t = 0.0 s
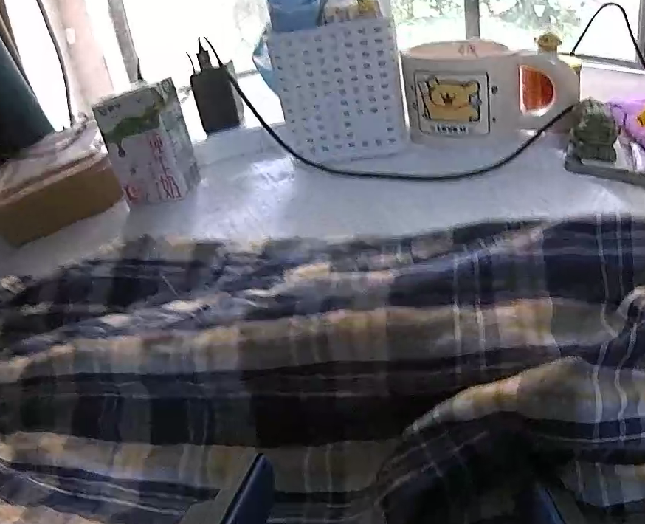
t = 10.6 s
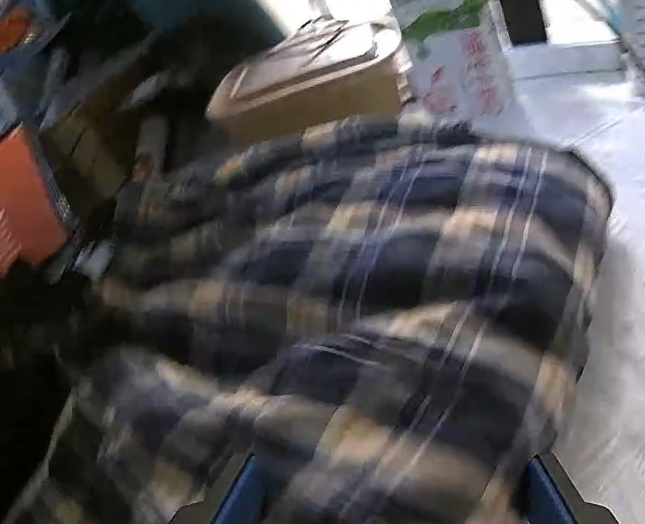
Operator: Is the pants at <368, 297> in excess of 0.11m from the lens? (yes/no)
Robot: Yes.
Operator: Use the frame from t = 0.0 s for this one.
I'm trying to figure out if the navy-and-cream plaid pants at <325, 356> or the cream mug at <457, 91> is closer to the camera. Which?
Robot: The navy-and-cream plaid pants.
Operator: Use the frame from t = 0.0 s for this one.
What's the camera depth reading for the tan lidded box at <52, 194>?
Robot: About 0.381m.
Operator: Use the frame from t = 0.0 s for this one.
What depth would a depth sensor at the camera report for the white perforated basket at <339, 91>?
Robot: About 0.334m.
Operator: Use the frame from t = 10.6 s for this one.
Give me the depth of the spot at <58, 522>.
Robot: About 0.180m.
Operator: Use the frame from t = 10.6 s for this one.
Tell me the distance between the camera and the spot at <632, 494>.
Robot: About 0.098m.
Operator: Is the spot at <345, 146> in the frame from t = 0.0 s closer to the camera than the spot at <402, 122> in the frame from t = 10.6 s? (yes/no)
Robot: No.
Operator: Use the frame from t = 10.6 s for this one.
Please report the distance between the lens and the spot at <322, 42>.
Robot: About 0.375m.
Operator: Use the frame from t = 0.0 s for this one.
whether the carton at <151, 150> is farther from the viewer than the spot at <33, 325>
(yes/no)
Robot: Yes.
